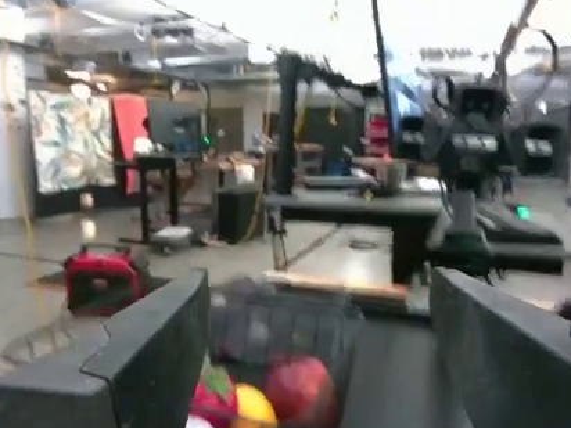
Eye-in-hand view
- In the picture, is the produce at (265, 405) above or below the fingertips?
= Below
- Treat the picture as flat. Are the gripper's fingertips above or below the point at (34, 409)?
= Above
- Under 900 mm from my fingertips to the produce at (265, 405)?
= Yes
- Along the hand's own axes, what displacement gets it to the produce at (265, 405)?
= 27 mm to the left, then 282 mm down, then 256 mm forward
